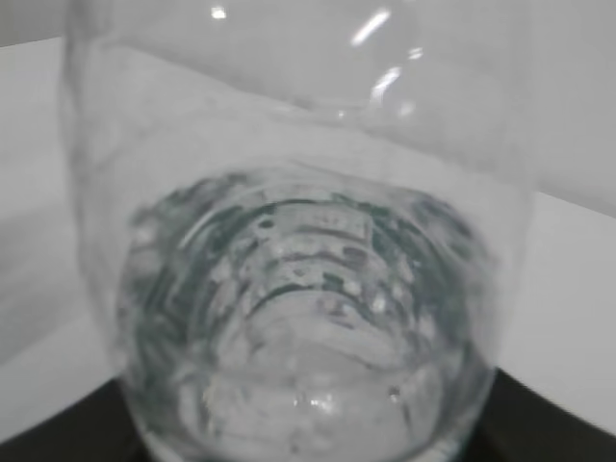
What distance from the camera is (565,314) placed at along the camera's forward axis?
0.307 metres

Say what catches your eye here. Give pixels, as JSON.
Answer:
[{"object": "bottle", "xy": [298, 143]}]

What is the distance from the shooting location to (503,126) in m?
0.450

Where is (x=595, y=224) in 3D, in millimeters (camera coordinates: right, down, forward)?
(236, 9, 394)

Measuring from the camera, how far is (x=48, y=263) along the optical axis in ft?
1.087

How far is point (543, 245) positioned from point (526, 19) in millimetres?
195

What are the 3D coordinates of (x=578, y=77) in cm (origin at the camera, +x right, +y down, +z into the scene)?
(22.4, -11.4, 39.7)

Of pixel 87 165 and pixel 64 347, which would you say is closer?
pixel 64 347

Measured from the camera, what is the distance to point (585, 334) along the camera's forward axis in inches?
11.53

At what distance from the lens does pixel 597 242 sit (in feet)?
1.225

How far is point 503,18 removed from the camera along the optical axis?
418 millimetres

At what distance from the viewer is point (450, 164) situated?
468 millimetres

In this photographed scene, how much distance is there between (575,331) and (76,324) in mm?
304

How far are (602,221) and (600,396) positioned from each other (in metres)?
0.189

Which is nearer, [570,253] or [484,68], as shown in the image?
[570,253]

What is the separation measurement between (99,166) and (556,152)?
41.9 cm

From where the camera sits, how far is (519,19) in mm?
411

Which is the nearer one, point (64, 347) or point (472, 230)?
point (64, 347)
